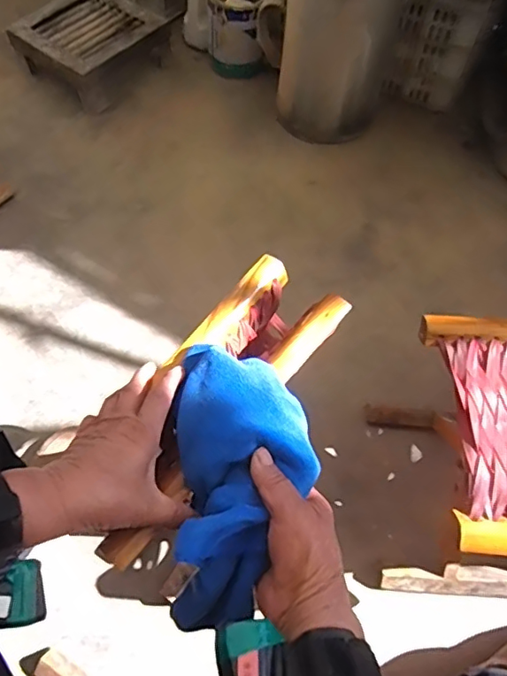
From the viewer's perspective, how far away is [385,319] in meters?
0.95

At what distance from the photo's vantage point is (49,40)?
1.17 meters

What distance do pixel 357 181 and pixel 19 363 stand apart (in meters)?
0.80

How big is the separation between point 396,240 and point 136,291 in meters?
0.49

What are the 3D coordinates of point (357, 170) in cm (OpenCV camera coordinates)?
(22.9, -37.2, 120.7)

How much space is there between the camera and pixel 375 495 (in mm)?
813

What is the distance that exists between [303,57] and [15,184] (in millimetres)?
613

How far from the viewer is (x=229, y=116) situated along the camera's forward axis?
3.953ft

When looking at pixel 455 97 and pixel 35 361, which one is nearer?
pixel 35 361

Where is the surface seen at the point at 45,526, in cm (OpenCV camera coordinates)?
(-13.9, 12.6, 35.7)

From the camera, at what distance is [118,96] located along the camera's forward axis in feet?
3.92

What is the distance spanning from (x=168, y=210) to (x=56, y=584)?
0.69 m

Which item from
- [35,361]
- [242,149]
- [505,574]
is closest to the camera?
[505,574]

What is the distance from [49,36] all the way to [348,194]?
2.475 ft

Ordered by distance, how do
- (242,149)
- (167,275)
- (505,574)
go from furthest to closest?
(242,149)
(167,275)
(505,574)

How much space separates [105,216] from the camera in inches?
41.71

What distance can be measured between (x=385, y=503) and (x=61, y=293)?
649 millimetres

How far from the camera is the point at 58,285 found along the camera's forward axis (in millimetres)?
971

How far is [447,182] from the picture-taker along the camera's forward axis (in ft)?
3.85

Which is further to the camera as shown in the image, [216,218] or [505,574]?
[216,218]

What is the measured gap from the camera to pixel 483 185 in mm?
1145

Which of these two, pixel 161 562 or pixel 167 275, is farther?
pixel 167 275

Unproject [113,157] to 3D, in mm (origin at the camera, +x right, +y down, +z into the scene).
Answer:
(-298, -384, 1130)
